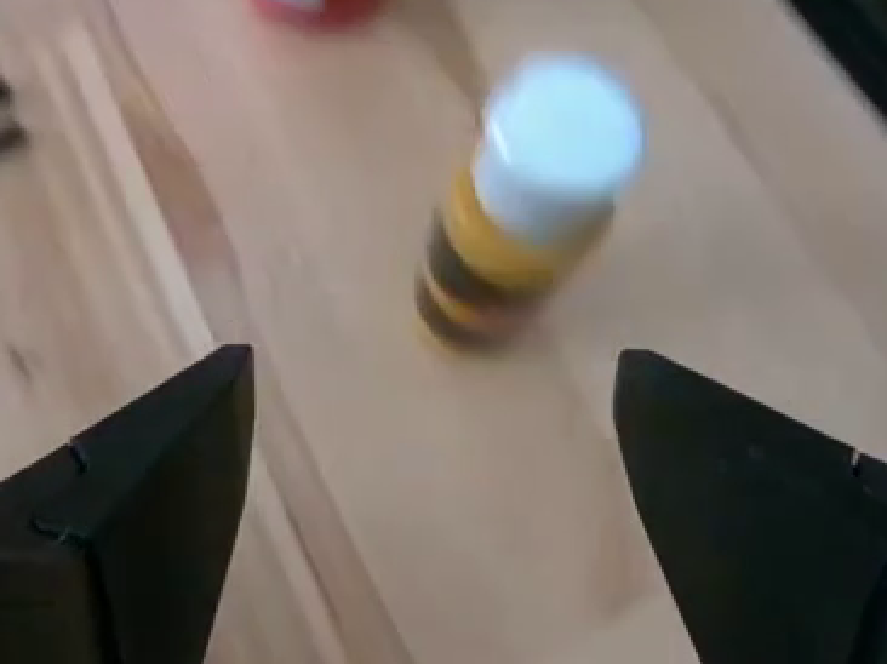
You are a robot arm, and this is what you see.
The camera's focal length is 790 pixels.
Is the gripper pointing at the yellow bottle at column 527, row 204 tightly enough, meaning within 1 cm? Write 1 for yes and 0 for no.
0
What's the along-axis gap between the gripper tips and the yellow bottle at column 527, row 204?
1.6 in
